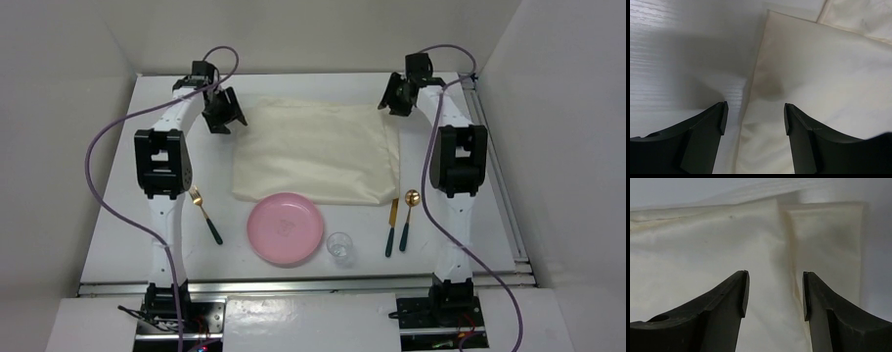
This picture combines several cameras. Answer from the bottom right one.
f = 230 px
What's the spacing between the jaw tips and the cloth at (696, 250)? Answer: About 0.108m
